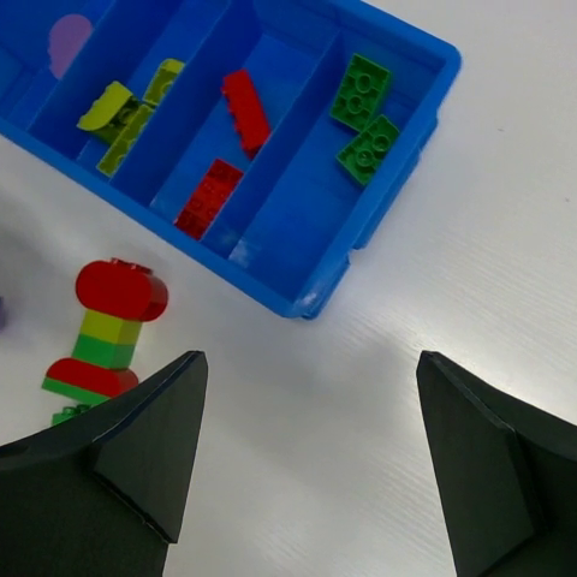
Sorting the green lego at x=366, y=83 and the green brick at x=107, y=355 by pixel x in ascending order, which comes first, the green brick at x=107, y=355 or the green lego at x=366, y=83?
the green brick
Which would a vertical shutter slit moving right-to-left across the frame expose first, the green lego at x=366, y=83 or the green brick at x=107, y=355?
the green lego
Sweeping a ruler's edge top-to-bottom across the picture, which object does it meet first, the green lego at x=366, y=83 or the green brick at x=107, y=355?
the green lego
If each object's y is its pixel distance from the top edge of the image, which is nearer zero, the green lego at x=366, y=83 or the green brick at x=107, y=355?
the green lego
